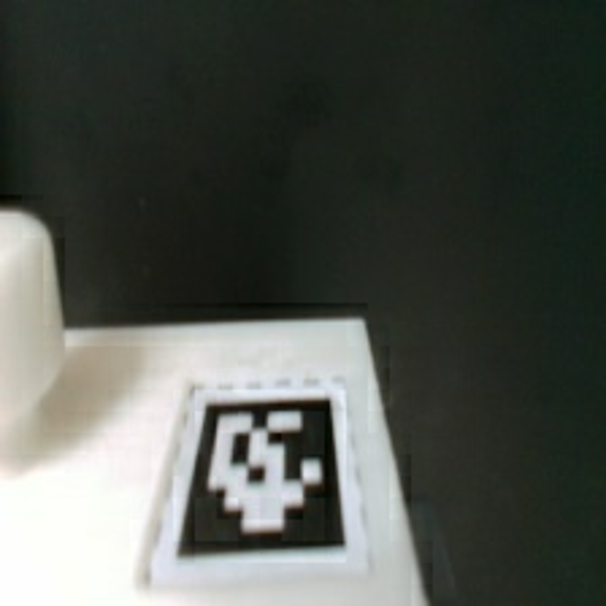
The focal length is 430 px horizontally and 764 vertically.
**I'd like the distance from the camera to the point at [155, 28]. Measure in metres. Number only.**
0.118

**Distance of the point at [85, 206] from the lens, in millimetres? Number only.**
128

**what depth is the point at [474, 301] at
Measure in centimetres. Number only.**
13.8

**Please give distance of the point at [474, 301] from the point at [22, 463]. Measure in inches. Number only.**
4.8

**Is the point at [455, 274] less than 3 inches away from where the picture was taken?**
no

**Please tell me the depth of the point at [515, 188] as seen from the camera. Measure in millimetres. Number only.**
130

